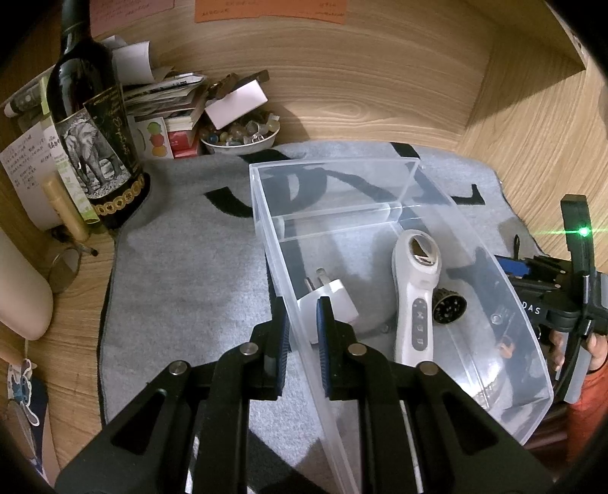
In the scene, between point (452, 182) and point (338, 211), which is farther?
point (452, 182)

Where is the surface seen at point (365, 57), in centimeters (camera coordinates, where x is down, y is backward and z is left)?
(-28.9, -26.1, -9.5)

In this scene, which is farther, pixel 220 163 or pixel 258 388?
pixel 220 163

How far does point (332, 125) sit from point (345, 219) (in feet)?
0.696

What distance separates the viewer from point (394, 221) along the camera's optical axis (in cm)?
24.3

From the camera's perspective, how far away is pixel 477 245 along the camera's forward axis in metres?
0.148

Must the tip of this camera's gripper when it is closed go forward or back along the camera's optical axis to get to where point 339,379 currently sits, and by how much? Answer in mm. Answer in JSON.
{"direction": "back", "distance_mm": 64}

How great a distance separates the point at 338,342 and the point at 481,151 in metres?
0.502

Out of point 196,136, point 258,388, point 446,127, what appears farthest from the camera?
point 446,127

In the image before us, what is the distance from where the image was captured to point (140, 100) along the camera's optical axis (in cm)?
15.2

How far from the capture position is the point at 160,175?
0.713ft

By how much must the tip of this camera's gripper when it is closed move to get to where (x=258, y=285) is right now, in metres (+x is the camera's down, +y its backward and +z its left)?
(-0.003, -0.055, 0.036)

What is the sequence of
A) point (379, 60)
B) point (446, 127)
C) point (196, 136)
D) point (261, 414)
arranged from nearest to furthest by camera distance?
point (261, 414), point (196, 136), point (379, 60), point (446, 127)

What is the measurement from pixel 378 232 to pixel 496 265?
0.416ft

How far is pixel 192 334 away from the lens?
0.154m

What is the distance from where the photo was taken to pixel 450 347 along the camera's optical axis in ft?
0.531

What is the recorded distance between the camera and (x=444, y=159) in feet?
1.105

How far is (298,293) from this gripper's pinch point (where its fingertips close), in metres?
0.054

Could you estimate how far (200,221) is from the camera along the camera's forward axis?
0.707 ft

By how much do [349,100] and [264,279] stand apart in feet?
1.025

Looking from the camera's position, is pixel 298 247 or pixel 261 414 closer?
pixel 261 414

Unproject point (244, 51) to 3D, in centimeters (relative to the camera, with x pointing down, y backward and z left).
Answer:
(-26.6, -22.8, 8.0)

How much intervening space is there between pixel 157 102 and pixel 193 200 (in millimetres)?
116

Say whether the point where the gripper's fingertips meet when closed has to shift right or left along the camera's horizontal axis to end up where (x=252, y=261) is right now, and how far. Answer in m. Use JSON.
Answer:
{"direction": "left", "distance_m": 0.044}

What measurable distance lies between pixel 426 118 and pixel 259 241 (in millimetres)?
402

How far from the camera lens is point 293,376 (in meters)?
0.144

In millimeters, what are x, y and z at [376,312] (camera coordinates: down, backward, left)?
(55, -179, -60)
